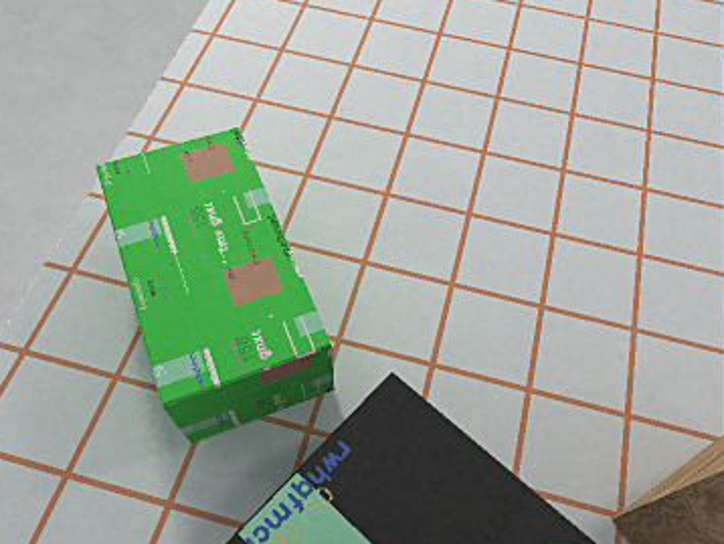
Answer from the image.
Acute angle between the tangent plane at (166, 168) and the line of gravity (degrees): 90
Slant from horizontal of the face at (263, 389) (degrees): 90
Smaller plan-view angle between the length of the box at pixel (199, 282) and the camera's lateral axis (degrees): 68
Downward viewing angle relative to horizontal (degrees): 58
